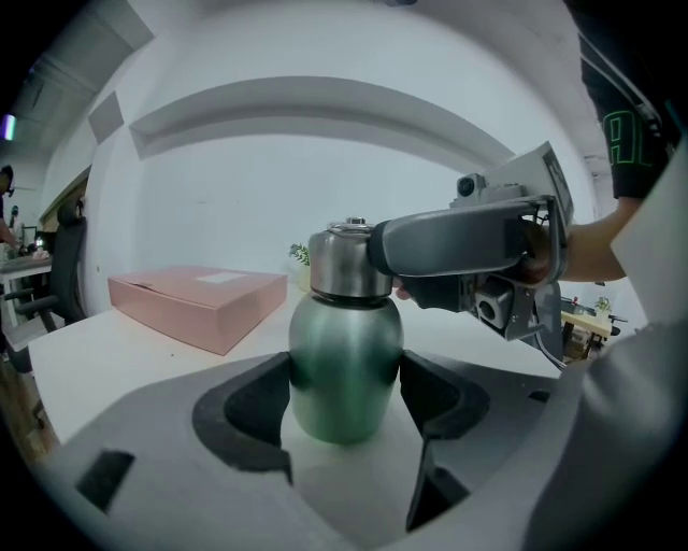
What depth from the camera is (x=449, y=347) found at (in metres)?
0.213

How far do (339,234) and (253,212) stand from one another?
0.595 metres

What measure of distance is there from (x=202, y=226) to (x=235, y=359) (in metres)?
0.624

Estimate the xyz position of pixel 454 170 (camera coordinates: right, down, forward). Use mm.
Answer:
(500, -472, 573)

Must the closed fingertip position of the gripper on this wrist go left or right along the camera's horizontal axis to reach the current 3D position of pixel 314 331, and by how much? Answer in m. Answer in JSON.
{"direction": "left", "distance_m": 0.021}

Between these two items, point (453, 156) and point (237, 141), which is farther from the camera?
point (453, 156)

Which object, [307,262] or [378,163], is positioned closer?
[307,262]

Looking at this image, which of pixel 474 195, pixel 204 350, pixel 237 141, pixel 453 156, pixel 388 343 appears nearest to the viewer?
pixel 388 343

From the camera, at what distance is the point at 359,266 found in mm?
66

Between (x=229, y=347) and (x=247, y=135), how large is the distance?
2.486 feet

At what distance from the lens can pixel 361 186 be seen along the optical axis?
21.55 inches

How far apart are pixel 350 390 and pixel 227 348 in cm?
16.7

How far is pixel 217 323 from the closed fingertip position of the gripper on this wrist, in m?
0.144

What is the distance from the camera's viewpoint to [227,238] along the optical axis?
519 mm

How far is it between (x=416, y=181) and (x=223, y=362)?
76.1 cm

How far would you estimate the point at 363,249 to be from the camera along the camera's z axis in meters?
0.065

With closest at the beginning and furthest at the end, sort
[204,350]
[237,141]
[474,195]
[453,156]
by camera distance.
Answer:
1. [474,195]
2. [204,350]
3. [237,141]
4. [453,156]

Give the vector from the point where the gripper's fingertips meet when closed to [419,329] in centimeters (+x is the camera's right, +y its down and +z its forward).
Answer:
(13.0, 4.7, 16.0)

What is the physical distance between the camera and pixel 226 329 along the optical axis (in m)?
0.155

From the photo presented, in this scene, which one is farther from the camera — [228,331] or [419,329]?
[419,329]

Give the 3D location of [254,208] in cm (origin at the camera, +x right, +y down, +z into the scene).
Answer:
(-32.2, -24.0, 51.7)

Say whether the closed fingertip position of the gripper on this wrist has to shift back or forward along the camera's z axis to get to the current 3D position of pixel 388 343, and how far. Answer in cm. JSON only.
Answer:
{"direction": "back", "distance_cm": 4.1}

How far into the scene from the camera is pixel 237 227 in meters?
0.519

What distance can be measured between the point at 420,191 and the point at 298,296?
602 mm

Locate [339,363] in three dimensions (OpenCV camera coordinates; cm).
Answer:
(-0.2, 3.8, 6.5)

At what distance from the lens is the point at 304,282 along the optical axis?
0.481 metres

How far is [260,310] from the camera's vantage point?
0.802ft
